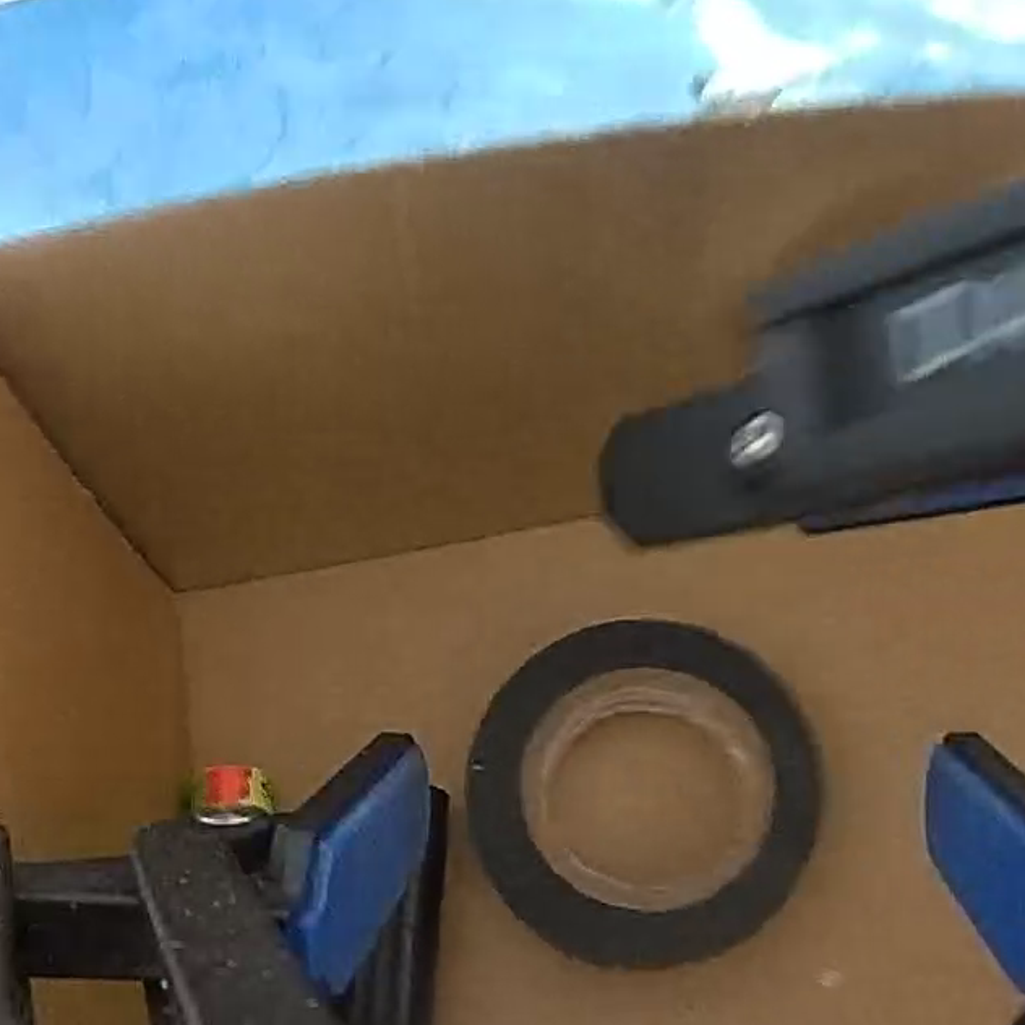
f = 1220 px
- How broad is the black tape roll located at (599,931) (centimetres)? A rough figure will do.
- About 7 centimetres, judging by the image.
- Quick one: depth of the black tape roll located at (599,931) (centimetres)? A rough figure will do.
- Depth: 21 centimetres.
